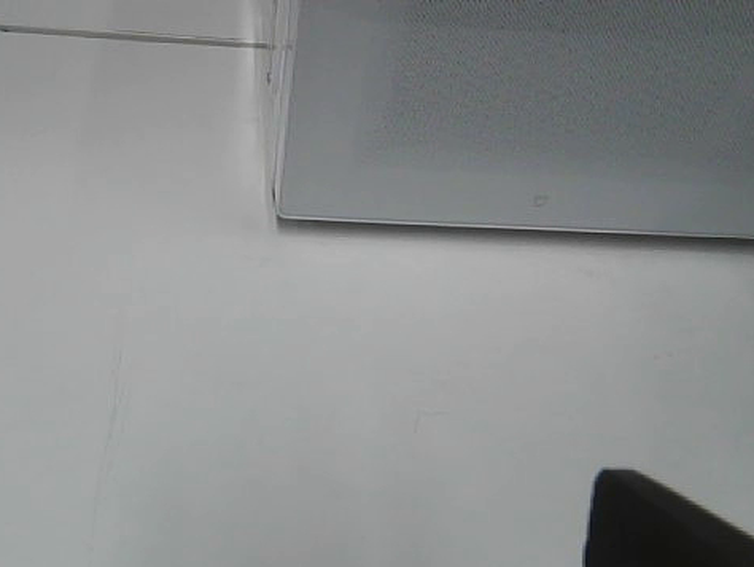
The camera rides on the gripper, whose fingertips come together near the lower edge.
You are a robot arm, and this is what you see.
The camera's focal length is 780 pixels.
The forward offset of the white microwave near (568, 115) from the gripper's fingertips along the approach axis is 40 centimeters.
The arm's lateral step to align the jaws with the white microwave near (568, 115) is 18 centimeters to the right.
